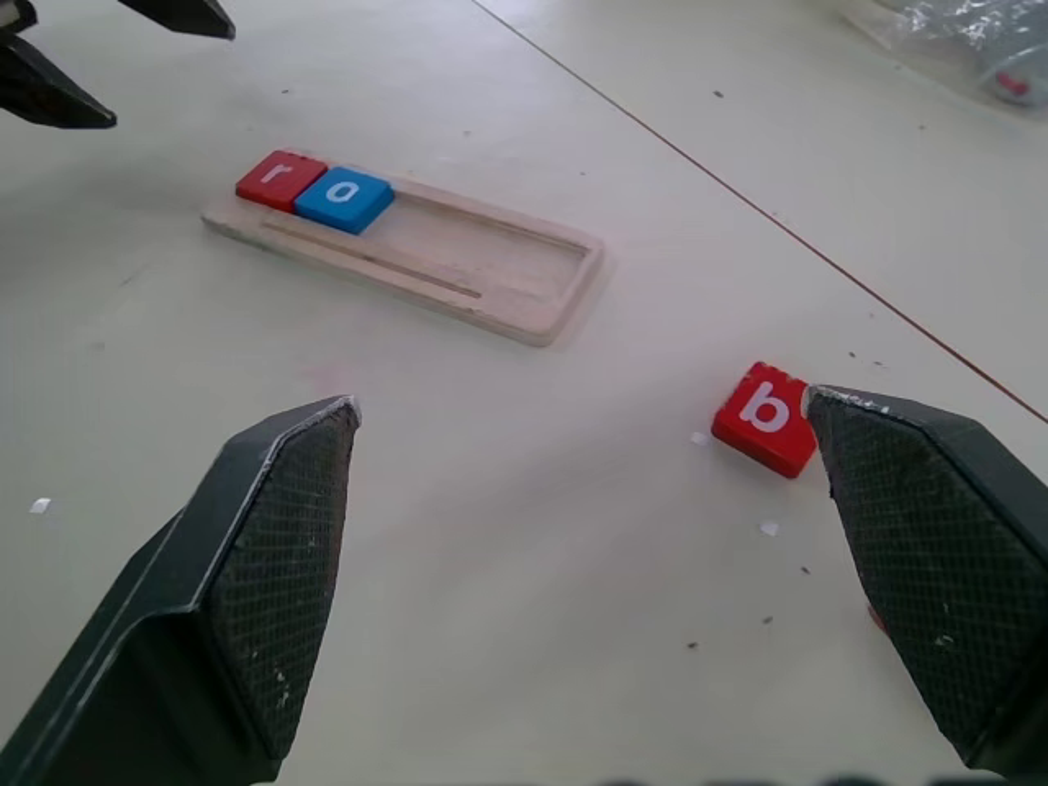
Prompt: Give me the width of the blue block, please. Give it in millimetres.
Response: 33 mm

